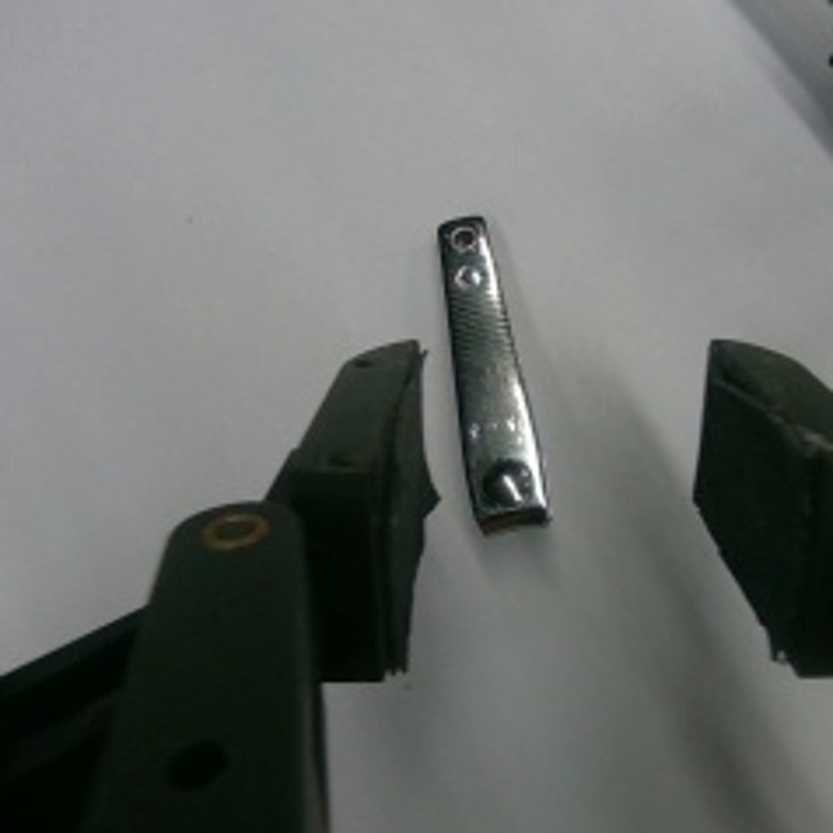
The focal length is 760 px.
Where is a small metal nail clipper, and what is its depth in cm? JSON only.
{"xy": [491, 376], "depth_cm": 12.8}
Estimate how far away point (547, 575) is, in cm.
12.4
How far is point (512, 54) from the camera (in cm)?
14.9
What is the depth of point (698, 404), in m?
0.13
